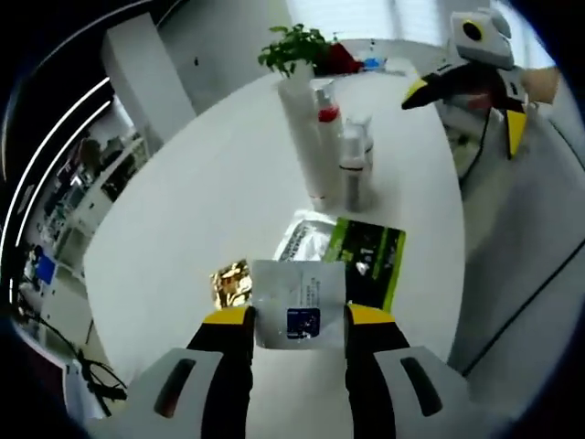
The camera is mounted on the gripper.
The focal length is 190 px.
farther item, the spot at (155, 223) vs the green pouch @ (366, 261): The spot at (155, 223).
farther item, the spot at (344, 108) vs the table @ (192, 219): The spot at (344, 108).
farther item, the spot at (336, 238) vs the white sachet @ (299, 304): The spot at (336, 238).
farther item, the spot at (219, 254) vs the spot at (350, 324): The spot at (219, 254).
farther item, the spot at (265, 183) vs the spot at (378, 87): The spot at (378, 87).
